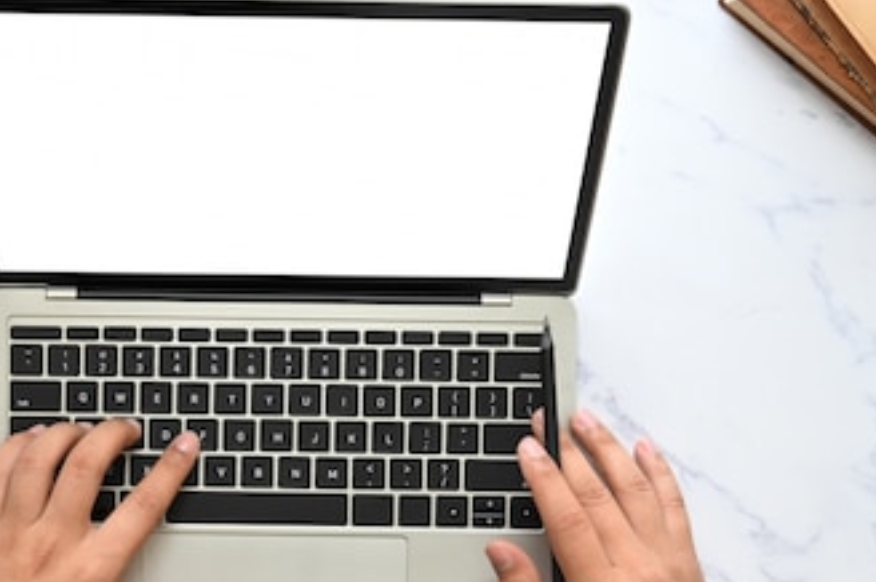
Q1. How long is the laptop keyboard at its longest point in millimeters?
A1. 256 mm

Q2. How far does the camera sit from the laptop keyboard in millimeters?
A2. 882 mm

